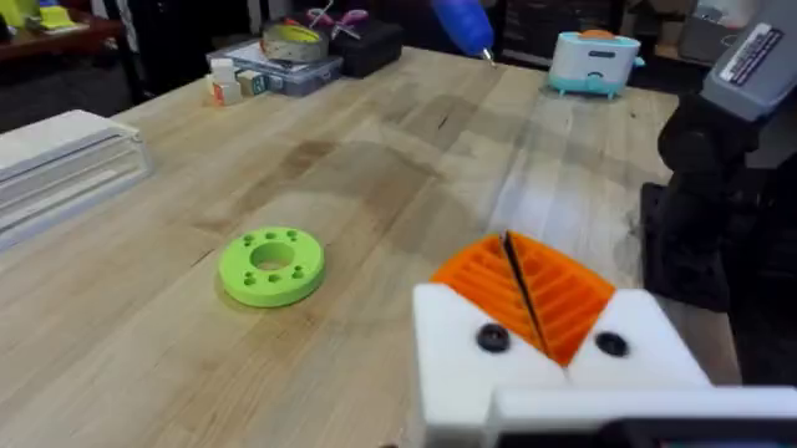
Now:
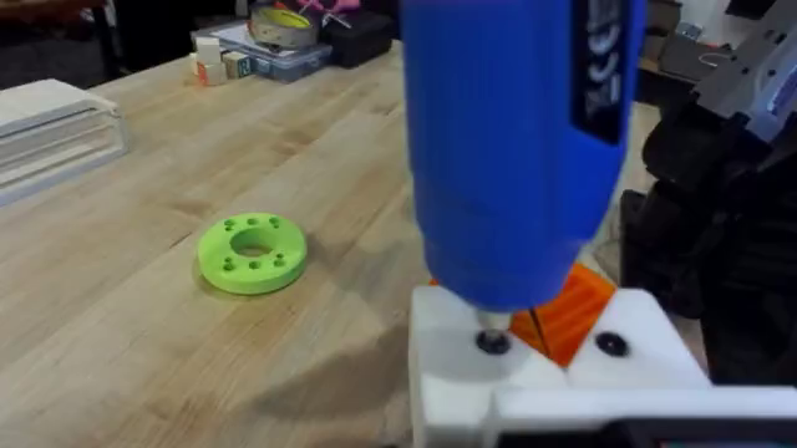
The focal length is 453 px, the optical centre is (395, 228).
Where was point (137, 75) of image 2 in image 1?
[158, 99]
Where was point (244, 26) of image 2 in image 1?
[257, 45]
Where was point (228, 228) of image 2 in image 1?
[247, 243]
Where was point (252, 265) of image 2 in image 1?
[271, 278]
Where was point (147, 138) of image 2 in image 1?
[169, 160]
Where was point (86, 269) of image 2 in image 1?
[116, 289]
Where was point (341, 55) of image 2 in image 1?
[352, 66]
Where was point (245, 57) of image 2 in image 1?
[259, 75]
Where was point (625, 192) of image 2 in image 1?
[645, 185]
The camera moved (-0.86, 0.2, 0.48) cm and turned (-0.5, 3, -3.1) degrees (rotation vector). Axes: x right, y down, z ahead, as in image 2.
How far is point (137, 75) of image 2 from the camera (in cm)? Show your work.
Match in image 1: (158, 99)
Lens distortion: small
With the camera's turn undone = (158, 99) rotated by (0.5, -3, 3.1) degrees = (134, 77)
Disparity in x = 134 − 137 = -3 px, too small to triangulate
Estimated depth ≈ 66.0 cm
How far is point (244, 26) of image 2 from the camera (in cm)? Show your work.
Match in image 1: (257, 45)
Lens distortion: small
With the camera's turn undone = (257, 45) rotated by (0.5, -3, 3.1) degrees = (241, 29)
Disparity in x = 241 − 244 = -3 px, too small to triangulate
Estimated depth ≈ 78.0 cm
